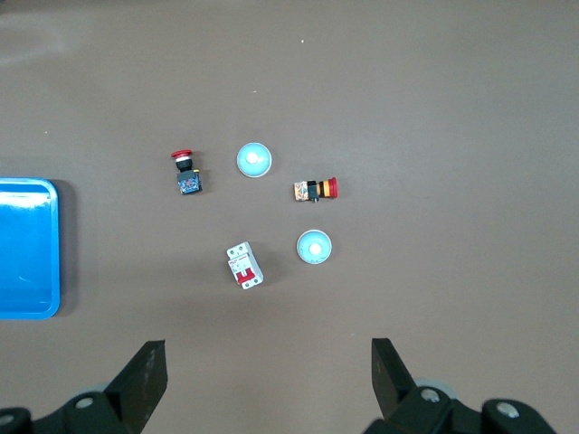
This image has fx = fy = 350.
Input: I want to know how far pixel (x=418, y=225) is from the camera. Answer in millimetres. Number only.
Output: 656
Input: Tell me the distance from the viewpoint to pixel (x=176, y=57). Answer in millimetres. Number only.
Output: 650
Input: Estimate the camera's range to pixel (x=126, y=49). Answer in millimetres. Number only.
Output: 650
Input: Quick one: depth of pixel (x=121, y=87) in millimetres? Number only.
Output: 654
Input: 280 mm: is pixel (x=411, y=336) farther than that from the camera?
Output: Yes
